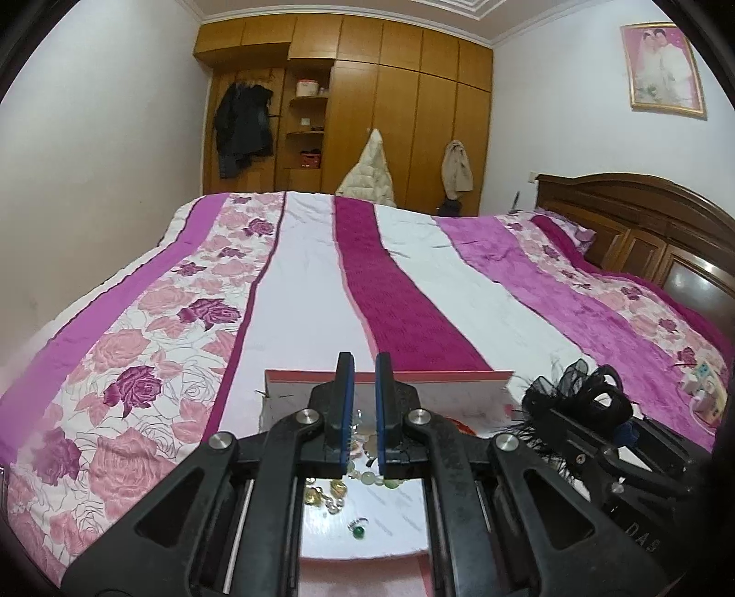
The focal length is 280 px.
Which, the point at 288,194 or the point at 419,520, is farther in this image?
the point at 288,194

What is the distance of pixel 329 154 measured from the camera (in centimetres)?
226.0

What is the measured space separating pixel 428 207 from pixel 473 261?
1747 mm

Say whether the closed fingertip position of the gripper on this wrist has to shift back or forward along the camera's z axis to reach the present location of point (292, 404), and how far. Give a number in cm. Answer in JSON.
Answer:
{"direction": "forward", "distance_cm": 13.4}

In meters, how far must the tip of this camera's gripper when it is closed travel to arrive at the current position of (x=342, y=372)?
0.03

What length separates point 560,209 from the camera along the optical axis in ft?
4.72

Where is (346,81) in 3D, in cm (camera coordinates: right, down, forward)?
(-14.3, -186.3, 198.6)

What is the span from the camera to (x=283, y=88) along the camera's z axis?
2323 mm

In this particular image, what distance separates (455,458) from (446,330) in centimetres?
47.4

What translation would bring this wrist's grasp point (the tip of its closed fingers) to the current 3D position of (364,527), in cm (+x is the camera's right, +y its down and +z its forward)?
(0.2, 16.9, 5.1)

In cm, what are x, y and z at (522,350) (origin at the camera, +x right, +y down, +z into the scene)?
(29.9, 10.8, 46.0)

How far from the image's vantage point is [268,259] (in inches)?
29.12

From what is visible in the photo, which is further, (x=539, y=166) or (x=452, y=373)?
(x=539, y=166)

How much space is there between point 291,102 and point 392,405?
10.161 ft

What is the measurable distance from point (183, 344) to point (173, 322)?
77 millimetres

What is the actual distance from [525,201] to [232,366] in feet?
7.63

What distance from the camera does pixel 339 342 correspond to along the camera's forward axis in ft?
1.45

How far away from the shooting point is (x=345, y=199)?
116.4 cm

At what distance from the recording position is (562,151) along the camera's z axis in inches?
57.29

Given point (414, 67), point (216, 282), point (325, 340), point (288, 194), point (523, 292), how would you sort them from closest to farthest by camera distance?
1. point (325, 340)
2. point (216, 282)
3. point (523, 292)
4. point (288, 194)
5. point (414, 67)

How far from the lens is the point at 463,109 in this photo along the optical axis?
219.2cm

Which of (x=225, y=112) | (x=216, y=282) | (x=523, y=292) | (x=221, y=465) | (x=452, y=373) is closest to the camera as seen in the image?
(x=221, y=465)

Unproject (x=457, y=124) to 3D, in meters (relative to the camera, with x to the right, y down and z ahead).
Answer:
(0.907, -1.612, 2.256)

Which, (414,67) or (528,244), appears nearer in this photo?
(528,244)

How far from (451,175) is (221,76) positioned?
107.97 inches

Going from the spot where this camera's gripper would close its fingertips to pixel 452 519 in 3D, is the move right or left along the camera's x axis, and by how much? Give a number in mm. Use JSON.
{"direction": "right", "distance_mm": 19}

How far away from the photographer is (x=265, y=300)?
0.53 meters
